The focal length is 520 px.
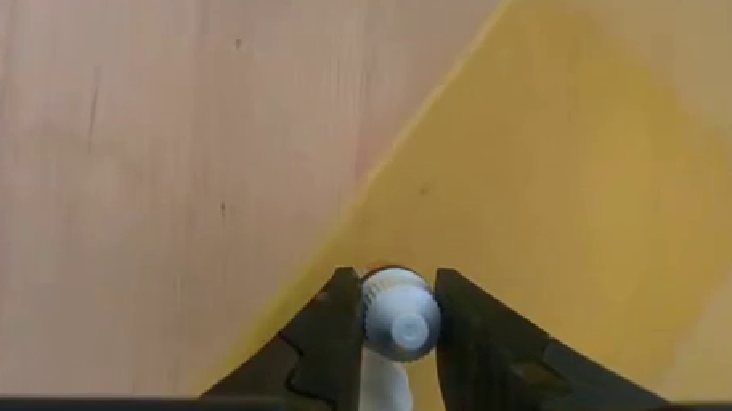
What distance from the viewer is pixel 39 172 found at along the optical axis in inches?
5.18

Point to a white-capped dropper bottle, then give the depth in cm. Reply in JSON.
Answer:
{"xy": [398, 321], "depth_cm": 8.9}

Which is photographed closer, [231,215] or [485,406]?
[485,406]

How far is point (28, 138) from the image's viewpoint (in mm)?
132

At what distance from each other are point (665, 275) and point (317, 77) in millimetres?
123

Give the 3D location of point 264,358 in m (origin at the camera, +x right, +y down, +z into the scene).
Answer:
(-0.014, 0.020, 0.067)

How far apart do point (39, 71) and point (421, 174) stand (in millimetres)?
107

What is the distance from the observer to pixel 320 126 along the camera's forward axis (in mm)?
146

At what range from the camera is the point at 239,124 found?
0.142 meters

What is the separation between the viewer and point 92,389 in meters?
0.130

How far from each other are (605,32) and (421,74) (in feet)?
0.202

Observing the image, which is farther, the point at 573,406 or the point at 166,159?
the point at 166,159

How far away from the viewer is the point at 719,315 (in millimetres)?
167

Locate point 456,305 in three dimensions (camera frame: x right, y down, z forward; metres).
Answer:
(0.015, 0.017, 0.088)

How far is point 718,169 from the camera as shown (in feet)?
0.557

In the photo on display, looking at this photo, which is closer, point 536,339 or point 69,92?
point 536,339

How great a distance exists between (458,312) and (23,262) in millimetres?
113

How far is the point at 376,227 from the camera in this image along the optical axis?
0.148 metres
